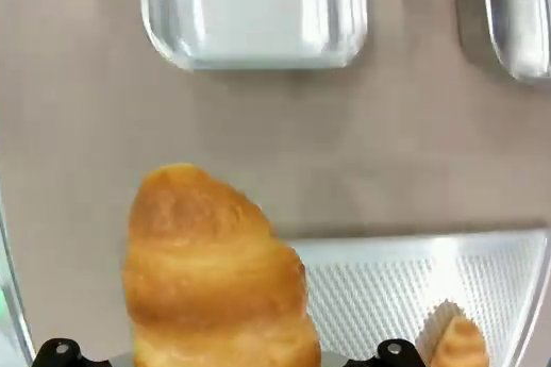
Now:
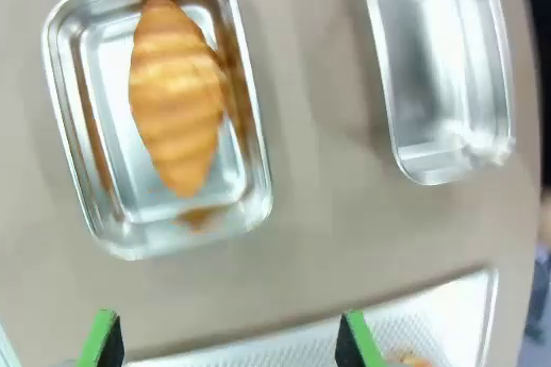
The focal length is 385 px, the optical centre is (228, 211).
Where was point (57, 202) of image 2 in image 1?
[103, 29]
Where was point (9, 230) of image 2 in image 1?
[37, 57]
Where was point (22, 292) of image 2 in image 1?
[32, 134]
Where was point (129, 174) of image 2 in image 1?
[194, 7]
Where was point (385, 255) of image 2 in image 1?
[457, 173]
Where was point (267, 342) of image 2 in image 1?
[312, 248]
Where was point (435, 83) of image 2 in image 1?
[519, 7]
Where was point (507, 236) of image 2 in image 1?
out of view
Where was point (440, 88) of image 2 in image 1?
[524, 14]
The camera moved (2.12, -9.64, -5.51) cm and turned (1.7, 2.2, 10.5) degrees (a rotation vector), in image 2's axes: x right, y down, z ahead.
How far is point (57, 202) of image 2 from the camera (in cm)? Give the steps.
In image 1: (103, 29)
Lens distortion: too large to triangulate
Depth ≈ 30.0 cm
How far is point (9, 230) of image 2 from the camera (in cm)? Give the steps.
In image 1: (37, 57)
Lens distortion: too large to triangulate
Depth ≈ 30.2 cm
